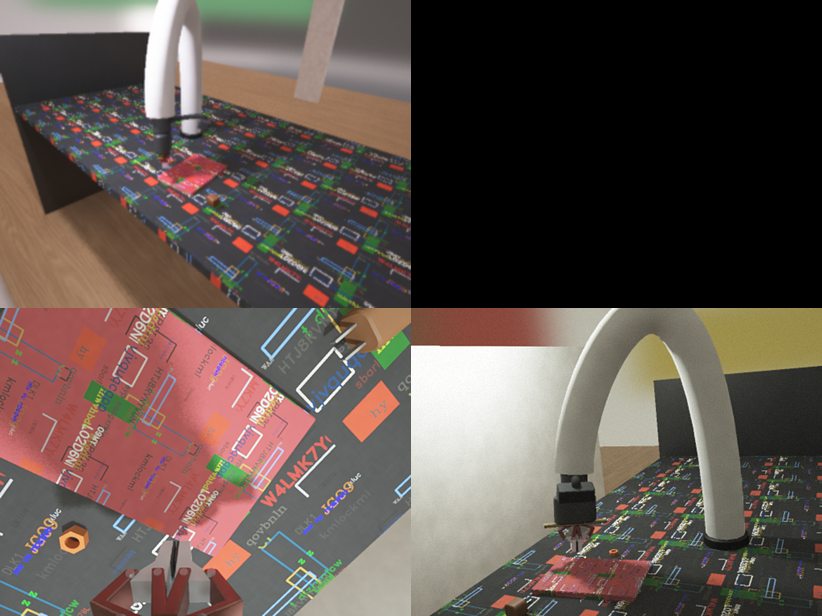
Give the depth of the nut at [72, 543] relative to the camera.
17.2 centimeters

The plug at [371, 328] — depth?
13.2 centimeters

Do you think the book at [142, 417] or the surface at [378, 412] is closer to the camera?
The book at [142, 417]

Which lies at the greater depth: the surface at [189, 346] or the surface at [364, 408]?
The surface at [364, 408]

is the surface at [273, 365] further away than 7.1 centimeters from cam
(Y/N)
Y

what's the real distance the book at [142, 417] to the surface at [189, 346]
5.1 centimeters

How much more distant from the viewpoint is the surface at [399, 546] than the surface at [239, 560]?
25.6 centimeters

